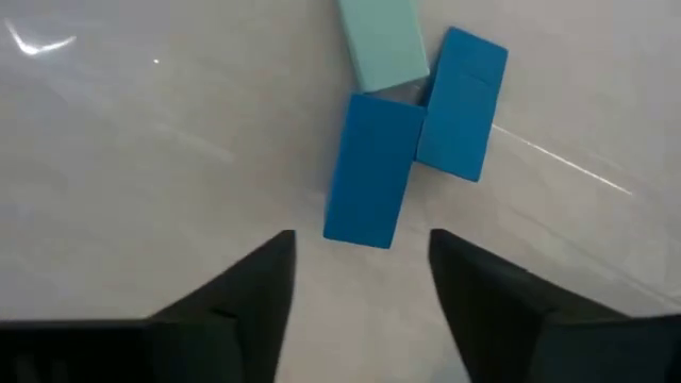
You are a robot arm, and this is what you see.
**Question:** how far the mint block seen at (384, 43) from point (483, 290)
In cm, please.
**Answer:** around 11.1 cm

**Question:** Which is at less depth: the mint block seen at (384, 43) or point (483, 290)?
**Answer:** point (483, 290)

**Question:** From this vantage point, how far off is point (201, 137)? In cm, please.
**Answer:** around 16.6 cm

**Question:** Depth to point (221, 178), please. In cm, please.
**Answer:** around 17.1 cm

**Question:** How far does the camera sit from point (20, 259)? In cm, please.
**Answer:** around 18.1 cm

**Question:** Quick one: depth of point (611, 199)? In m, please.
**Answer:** around 0.172 m

